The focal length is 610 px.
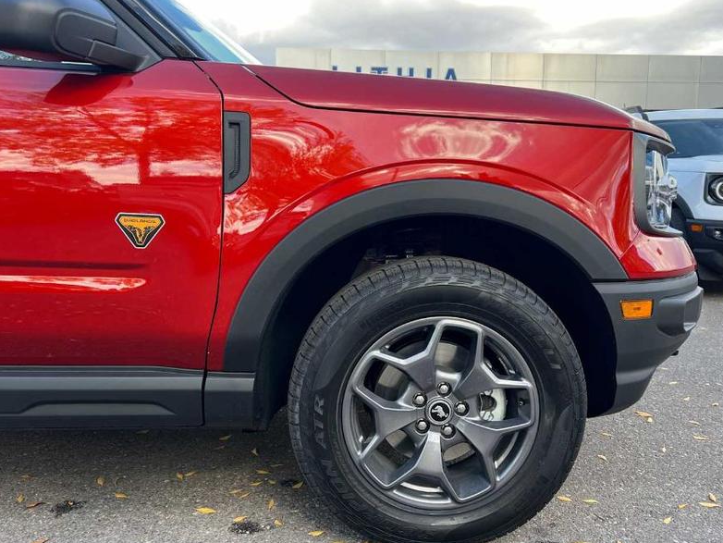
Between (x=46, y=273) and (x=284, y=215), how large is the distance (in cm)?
67

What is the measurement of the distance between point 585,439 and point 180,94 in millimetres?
2157

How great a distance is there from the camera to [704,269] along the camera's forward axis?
5774mm

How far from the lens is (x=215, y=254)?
1703 millimetres

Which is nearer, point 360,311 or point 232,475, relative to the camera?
point 360,311

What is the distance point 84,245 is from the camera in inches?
65.4

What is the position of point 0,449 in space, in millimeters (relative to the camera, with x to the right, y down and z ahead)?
(-1482, 729, 2512)

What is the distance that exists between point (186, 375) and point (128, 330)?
0.68ft

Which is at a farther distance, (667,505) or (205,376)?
(667,505)

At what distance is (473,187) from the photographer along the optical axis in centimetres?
175

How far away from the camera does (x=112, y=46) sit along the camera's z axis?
1.62 meters

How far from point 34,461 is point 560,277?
2113mm

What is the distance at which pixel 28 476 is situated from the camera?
90.4 inches

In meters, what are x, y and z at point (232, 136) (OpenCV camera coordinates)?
(-0.36, -0.37, 1.69)

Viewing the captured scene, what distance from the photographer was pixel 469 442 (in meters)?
1.85

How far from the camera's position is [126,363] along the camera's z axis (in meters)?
1.77

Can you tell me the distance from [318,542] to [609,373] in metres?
1.06

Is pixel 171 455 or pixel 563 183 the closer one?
pixel 563 183

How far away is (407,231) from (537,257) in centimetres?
44

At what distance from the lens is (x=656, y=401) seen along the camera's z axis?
318 cm

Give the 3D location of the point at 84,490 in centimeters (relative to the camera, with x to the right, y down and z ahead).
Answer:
(-100, 79, 220)
